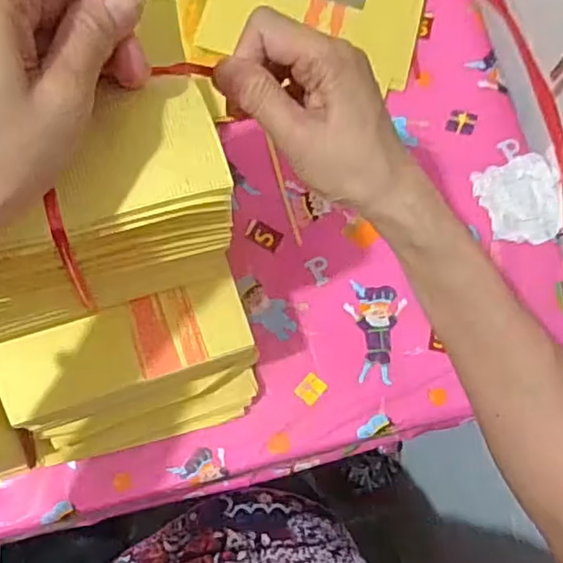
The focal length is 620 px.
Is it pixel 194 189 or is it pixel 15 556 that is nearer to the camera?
pixel 194 189

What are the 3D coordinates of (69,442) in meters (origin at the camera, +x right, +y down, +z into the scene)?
(-0.152, 0.115, 0.416)

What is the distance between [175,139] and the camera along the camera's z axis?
0.286 meters

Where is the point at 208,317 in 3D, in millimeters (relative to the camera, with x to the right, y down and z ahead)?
(-47, 24, 388)

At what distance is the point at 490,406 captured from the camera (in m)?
0.368

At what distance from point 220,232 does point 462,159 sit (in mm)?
284

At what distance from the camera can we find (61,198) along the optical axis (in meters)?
0.271

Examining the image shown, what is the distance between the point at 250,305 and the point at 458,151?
0.208 metres

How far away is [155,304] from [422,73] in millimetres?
311

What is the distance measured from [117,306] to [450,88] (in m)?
0.338

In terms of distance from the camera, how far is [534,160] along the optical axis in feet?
1.721

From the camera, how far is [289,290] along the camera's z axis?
494mm

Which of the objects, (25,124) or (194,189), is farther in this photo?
(194,189)

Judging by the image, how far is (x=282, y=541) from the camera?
0.564 meters

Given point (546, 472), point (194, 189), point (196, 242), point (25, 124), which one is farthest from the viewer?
point (546, 472)

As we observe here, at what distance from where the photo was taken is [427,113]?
55.0 cm

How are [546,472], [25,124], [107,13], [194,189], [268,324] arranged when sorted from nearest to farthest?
[25,124] < [107,13] < [194,189] < [546,472] < [268,324]

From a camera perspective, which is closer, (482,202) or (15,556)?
(482,202)

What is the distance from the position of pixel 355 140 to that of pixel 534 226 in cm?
25.1

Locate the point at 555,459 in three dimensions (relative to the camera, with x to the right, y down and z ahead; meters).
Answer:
(0.152, 0.102, 0.355)

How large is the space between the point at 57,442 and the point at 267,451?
0.508ft

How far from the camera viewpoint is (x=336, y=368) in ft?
1.573

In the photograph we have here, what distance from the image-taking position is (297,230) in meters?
0.510
